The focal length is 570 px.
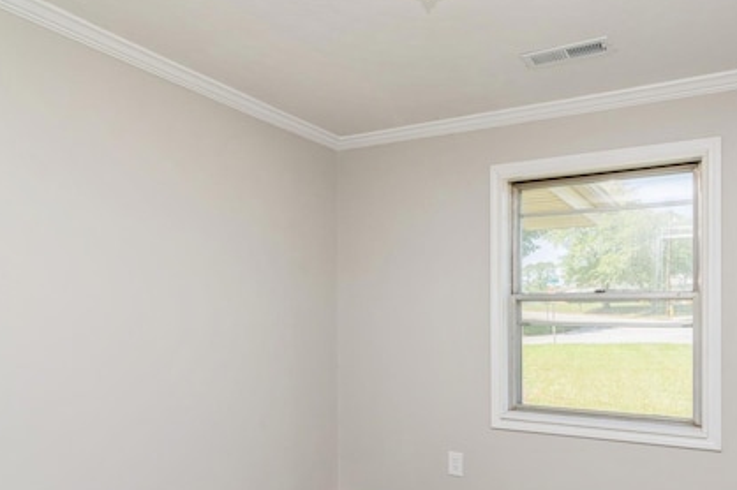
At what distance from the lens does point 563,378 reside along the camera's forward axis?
3.06m

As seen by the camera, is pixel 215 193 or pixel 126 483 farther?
pixel 215 193

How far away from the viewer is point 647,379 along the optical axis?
2.81 metres

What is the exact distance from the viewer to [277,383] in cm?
324

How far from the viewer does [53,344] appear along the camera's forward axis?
227cm

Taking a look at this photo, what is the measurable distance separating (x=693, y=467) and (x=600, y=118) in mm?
1818

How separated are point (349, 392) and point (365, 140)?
1609 mm

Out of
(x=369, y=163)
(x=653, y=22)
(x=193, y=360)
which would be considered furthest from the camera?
(x=369, y=163)

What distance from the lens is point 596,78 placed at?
2.66 m

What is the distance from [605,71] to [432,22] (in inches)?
35.7

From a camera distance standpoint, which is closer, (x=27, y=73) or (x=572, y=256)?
(x=27, y=73)

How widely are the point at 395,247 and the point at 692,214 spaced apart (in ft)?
5.53

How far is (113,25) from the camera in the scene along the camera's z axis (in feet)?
7.93

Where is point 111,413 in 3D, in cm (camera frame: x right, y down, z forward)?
(-104, 70, 244)

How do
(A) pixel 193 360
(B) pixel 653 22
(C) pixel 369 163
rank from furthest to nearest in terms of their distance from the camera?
(C) pixel 369 163, (A) pixel 193 360, (B) pixel 653 22

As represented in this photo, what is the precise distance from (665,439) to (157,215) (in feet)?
8.61

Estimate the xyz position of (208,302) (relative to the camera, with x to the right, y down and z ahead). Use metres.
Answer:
(-0.77, 0.29, 2.90)

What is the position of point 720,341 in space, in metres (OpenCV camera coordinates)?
(1.67, 0.45, 2.48)

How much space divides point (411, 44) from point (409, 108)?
2.49 ft

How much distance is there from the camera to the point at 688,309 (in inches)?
107

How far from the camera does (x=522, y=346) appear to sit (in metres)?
3.24

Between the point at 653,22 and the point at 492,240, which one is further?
the point at 492,240

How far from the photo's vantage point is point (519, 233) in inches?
129
